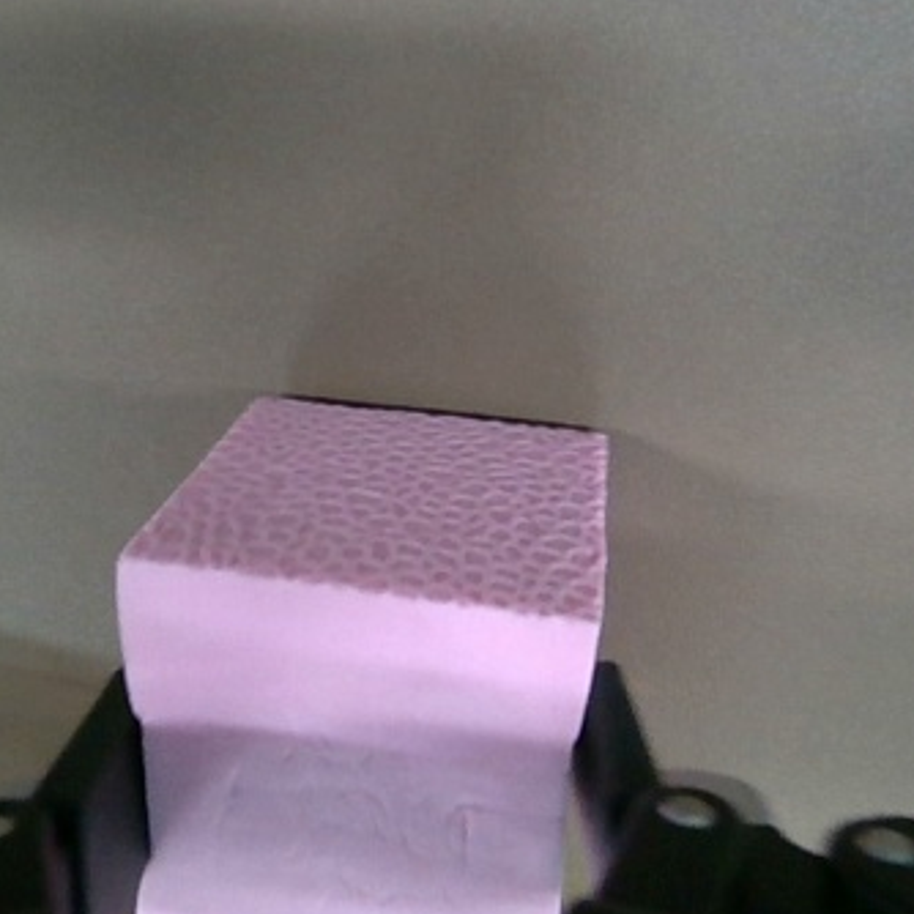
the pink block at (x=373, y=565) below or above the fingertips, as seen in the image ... above
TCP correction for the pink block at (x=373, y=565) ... right 0.1 in and up 1.3 in
